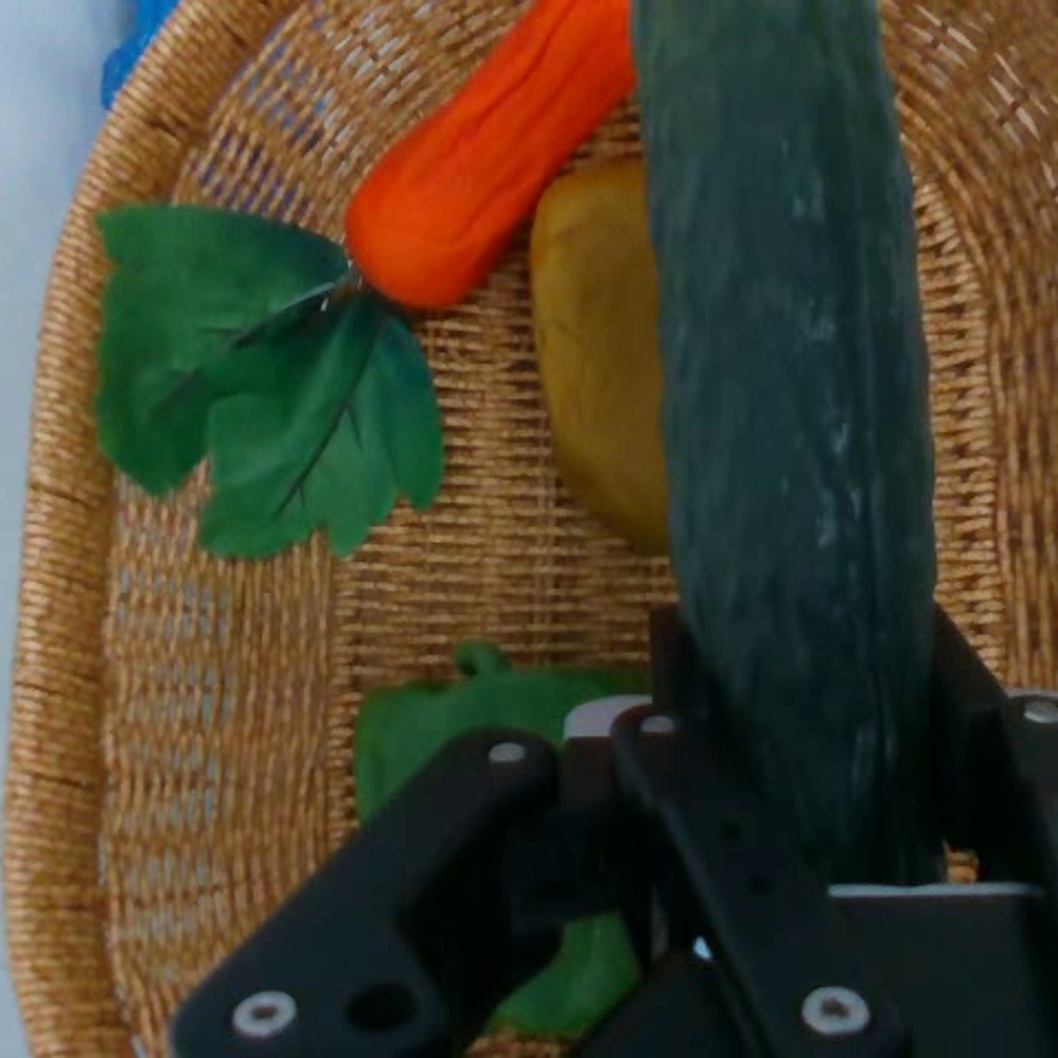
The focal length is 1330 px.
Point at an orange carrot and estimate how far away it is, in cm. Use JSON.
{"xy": [492, 142], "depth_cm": 32.4}
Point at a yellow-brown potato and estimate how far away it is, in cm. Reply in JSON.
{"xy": [596, 364], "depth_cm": 30.4}
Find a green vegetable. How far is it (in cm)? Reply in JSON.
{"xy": [413, 730], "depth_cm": 28.4}
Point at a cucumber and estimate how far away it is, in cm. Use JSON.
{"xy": [792, 422], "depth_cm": 15.2}
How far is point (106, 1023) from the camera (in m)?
0.29
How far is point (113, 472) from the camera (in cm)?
33.4
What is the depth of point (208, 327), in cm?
34.8
